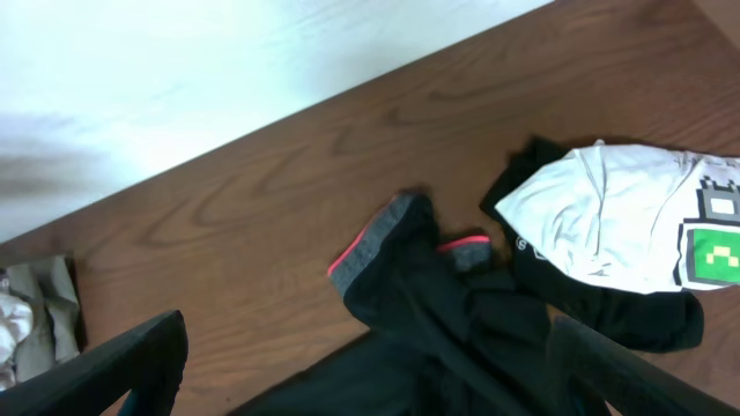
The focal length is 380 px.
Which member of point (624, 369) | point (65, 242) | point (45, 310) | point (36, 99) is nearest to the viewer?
point (624, 369)

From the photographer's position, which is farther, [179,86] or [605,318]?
[179,86]

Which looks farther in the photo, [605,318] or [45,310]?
[45,310]

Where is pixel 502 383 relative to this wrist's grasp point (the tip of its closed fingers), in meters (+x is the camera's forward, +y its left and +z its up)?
(0.292, -0.141, -0.149)

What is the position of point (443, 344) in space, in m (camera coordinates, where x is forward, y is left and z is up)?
(0.388, -0.080, -0.144)

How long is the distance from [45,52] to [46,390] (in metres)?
0.465

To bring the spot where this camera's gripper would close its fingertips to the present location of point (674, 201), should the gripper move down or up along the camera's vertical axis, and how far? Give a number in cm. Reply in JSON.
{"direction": "up", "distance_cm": 4.0}

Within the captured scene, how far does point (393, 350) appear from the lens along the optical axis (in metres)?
0.461

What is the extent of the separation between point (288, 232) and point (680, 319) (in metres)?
0.465

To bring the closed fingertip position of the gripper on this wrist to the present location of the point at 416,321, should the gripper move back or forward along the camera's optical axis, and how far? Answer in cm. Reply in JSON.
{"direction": "forward", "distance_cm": 30.7}

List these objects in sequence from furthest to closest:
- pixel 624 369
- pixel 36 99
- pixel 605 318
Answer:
pixel 36 99, pixel 605 318, pixel 624 369

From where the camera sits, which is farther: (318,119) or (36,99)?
(318,119)

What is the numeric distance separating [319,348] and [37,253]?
1.700ft

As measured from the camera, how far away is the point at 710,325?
1.338 feet

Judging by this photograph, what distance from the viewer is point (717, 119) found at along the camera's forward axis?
473 millimetres

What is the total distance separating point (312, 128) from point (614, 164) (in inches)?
16.18

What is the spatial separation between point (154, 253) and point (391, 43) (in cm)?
47.8

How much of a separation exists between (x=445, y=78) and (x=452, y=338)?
379 millimetres

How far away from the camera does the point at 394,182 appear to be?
53.4 cm

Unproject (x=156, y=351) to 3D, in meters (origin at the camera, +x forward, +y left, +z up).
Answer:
(0.081, 0.045, -0.032)

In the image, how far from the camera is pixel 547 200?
0.444 metres

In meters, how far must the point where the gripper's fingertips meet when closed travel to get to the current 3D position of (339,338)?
0.412

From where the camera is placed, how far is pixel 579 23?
55.4 cm

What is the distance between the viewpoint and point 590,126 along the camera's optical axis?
0.503 m

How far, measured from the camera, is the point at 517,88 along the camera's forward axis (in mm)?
542

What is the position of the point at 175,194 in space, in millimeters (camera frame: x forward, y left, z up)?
(602, 308, 18)

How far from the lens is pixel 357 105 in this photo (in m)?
0.586
